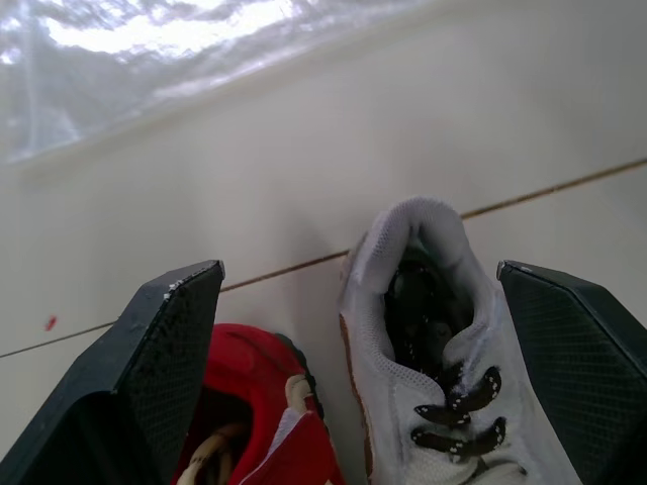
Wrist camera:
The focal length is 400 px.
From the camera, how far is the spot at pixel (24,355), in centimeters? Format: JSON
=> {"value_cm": 18.2}
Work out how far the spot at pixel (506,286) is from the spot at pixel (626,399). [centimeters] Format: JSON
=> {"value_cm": 5.5}
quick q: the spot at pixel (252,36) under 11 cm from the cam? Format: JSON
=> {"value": false}
